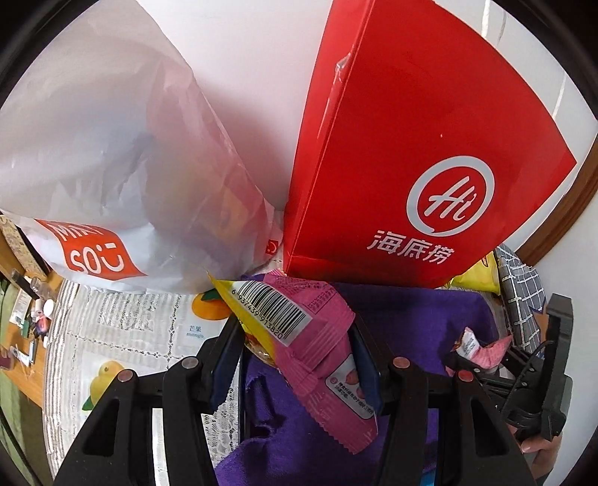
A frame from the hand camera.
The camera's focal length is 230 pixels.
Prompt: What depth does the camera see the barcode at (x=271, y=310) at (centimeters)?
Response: 9.6 cm

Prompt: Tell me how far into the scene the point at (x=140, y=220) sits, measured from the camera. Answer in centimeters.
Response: 9.8 cm

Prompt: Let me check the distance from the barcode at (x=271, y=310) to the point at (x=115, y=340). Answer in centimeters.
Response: 19.8 cm

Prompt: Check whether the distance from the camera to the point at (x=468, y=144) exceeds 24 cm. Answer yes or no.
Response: No

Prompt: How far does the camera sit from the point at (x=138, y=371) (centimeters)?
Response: 16.2 cm

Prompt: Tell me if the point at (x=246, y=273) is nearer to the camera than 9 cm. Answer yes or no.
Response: No

